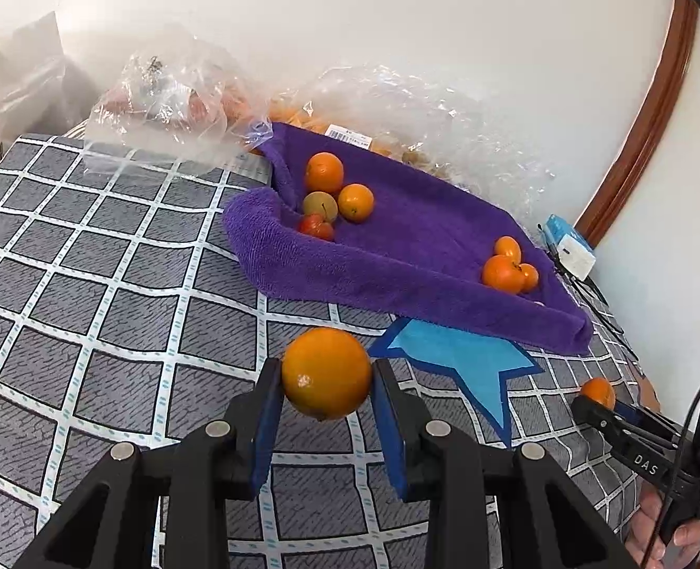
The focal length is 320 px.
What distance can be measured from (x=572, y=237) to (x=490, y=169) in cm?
20.9

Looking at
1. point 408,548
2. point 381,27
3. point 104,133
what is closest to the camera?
point 408,548

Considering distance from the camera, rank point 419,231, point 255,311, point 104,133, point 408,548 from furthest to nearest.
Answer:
point 419,231, point 104,133, point 255,311, point 408,548

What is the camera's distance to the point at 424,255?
0.278 metres

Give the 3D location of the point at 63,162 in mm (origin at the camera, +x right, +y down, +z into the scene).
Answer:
(-221, -97, 161)

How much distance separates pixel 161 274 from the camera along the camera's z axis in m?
0.153

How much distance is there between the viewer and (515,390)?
20.7 cm

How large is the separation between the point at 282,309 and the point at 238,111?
224mm

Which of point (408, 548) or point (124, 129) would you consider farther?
point (124, 129)

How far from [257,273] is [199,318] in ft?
0.133

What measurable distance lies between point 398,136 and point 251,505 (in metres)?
0.451

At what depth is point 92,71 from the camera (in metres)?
0.300

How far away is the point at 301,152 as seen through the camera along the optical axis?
30.1 cm

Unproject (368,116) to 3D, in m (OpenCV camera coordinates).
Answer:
(0.029, -0.231, 0.399)

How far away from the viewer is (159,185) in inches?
7.84

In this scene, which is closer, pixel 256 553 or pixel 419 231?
pixel 256 553

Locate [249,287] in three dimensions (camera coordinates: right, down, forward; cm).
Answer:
(-5.7, 0.2, 17.6)

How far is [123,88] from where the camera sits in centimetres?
19.9

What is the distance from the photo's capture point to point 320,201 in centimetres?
22.7

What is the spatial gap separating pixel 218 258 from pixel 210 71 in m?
0.243

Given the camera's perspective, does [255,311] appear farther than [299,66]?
No

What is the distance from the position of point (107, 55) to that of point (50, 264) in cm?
44.3

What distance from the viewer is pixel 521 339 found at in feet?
0.820
